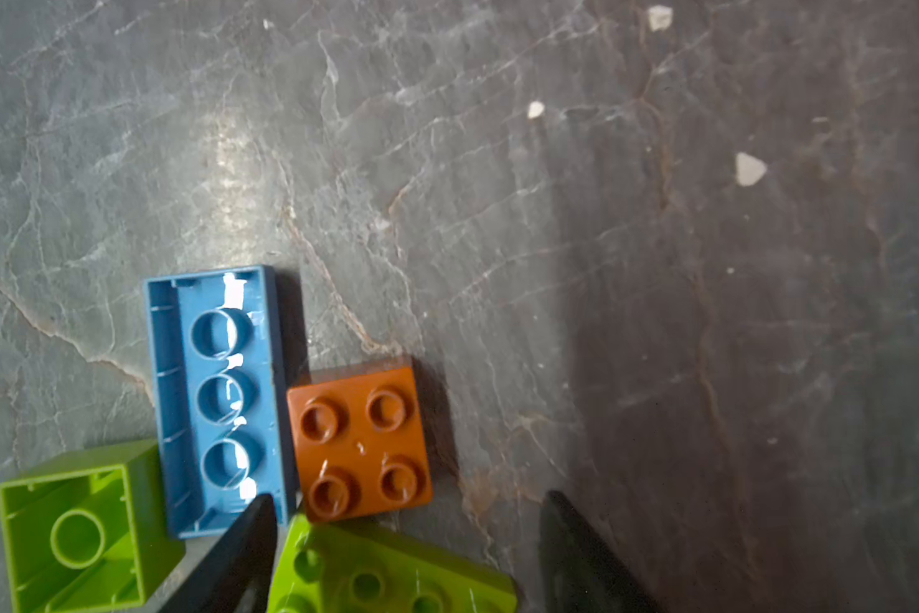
* **the upturned blue brick located at [220, 397] sideways correction:** Left by 4.8 cm.
* **the orange brick located at [360, 440] from fingertips, gripper axes:** Left by 0.9 cm; up by 0.9 cm; forward by 1.4 cm.
* **range to the lime green brick located at [394, 593] from gripper tips:** 3.1 cm.
* **the upturned blue brick located at [220, 397] forward distance from tips along the gripper's pointing direction:** 2.7 cm.
